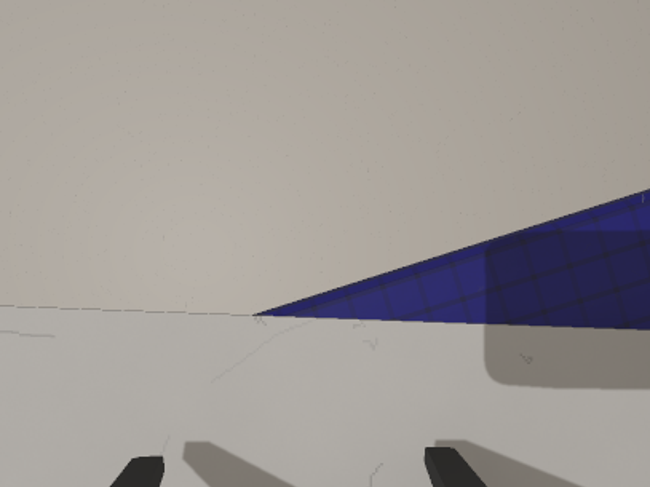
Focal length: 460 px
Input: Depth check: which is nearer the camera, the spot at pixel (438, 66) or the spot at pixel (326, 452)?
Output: the spot at pixel (326, 452)
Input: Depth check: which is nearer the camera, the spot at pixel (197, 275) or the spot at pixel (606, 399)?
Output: the spot at pixel (606, 399)
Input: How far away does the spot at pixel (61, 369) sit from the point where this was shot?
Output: 4.7 inches
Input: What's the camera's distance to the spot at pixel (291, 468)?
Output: 4.6 inches
